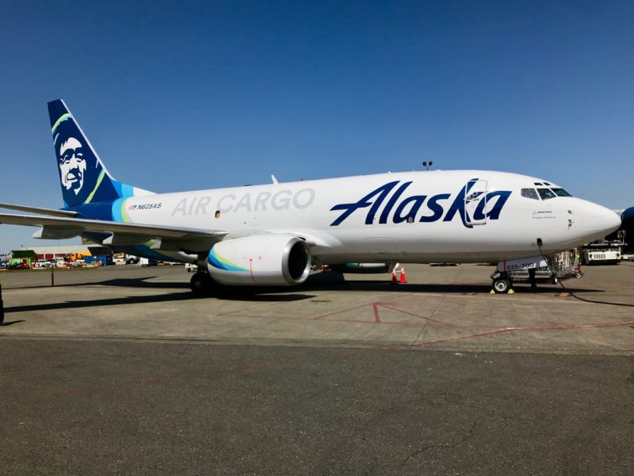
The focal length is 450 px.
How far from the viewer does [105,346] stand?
7289 mm

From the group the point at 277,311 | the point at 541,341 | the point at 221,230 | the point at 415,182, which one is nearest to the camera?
the point at 541,341

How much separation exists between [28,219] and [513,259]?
43.7 ft

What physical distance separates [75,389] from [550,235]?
457 inches

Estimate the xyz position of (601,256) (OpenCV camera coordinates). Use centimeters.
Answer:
(2062, 131, 3269)

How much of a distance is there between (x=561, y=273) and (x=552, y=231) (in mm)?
5212

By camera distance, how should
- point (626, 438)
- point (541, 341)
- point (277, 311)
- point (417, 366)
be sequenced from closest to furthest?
point (626, 438) → point (417, 366) → point (541, 341) → point (277, 311)

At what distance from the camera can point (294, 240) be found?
13.1 m

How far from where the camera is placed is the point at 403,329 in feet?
26.6

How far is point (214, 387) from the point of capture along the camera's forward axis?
16.3ft

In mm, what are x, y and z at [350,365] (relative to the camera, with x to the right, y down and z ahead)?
(423, 1622, 5746)

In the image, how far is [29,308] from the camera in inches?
491

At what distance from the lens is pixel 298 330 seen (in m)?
8.27

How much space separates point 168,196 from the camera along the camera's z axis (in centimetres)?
1852

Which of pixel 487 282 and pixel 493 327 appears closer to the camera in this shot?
pixel 493 327

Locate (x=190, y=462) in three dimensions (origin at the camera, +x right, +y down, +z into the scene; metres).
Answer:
(-0.90, 1.59, 3.20)

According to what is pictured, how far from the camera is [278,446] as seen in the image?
3.43m

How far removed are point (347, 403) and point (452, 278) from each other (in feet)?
55.7

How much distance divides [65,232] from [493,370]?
39.4 feet

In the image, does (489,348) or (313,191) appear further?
(313,191)

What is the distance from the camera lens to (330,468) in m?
3.07

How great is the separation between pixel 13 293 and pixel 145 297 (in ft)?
23.5
